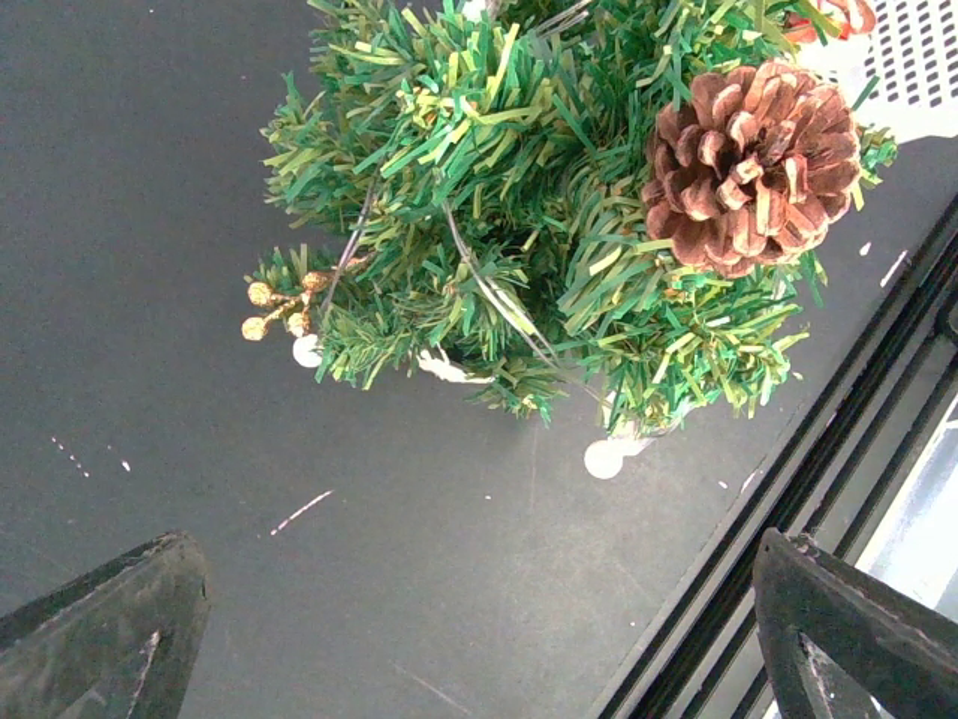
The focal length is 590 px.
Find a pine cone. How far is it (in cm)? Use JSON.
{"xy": [756, 165], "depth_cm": 11.3}
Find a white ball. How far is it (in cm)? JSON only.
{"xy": [606, 465], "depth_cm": 39.6}
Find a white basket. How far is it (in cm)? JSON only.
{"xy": [909, 51], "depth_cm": 46.2}
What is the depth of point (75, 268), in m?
0.347
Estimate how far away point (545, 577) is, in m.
0.376
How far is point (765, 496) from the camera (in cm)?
42.6
